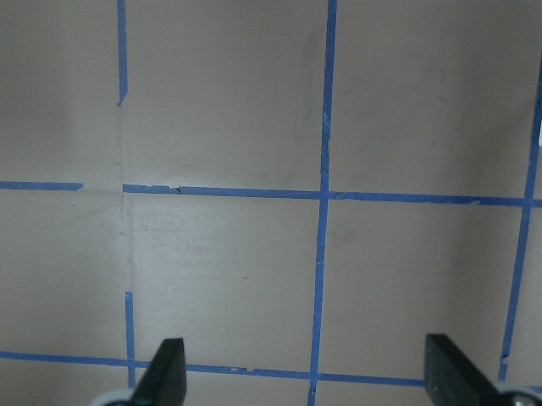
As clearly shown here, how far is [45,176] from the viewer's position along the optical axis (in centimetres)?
49.7

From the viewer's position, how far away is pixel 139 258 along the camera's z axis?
19.96 inches

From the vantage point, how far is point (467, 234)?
1.549ft

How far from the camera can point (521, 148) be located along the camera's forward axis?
0.45 m

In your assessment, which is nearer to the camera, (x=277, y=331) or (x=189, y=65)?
(x=189, y=65)

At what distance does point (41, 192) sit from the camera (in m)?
0.50

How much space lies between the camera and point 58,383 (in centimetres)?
54.7

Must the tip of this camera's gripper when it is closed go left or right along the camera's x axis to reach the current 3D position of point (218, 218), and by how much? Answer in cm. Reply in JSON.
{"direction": "left", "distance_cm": 8.0}

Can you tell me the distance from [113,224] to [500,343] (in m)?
0.51

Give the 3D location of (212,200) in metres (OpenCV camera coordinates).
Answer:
(-0.075, -0.004, 0.487)

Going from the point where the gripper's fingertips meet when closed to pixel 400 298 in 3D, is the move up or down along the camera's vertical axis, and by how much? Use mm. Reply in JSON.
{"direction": "down", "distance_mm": 61}

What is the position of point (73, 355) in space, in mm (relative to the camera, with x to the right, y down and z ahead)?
(-273, 209, 537)

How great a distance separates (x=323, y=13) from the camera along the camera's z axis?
44.2 cm

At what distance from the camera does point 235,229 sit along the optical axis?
0.49 metres

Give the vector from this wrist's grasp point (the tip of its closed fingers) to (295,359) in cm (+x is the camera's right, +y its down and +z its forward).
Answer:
(1.9, 14.7, 35.5)

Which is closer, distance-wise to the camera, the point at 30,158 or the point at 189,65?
the point at 189,65

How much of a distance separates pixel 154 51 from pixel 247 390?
0.45 m

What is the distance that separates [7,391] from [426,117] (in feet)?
2.21

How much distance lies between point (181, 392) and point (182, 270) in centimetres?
37.5

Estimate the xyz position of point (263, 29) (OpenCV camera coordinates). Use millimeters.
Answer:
(-10, -199, 449)

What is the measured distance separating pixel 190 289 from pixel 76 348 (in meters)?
0.18

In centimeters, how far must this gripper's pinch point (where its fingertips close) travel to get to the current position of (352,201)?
33.2

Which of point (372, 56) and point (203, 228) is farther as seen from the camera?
point (203, 228)

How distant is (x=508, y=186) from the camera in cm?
45.9

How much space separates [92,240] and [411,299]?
0.41 metres
